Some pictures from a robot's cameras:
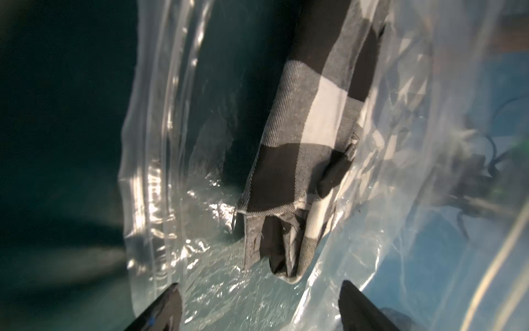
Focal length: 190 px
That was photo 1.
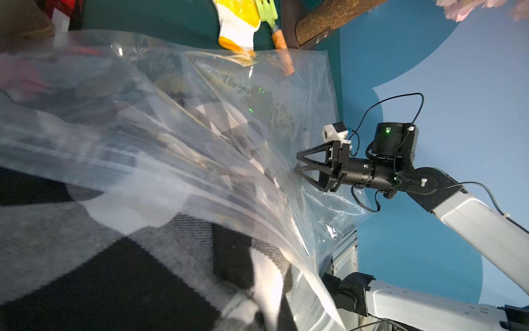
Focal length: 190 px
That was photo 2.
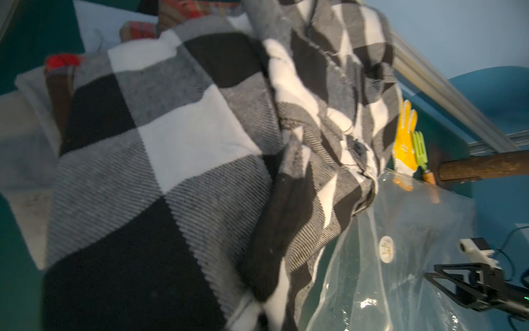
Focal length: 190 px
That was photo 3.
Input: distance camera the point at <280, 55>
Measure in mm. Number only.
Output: 89
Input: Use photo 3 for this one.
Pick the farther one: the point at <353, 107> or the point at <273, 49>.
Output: point at <353, 107>
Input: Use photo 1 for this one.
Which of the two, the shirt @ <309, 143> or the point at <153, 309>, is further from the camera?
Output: shirt @ <309, 143>
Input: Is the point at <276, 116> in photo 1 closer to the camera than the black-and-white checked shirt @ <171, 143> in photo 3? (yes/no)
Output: No
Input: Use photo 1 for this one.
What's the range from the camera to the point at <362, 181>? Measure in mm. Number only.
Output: 248
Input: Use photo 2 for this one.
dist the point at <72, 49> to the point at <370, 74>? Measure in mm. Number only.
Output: 681
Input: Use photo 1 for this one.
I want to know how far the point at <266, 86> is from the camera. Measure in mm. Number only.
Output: 110
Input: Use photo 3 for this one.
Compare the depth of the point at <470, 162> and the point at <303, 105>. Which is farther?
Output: point at <470, 162>
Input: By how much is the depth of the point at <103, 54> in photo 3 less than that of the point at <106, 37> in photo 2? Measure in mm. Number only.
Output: 109
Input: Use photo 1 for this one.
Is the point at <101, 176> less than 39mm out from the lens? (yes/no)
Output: No
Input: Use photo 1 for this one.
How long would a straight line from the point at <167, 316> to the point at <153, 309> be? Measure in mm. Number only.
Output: 10
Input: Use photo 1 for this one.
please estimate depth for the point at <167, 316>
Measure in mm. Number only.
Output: 76
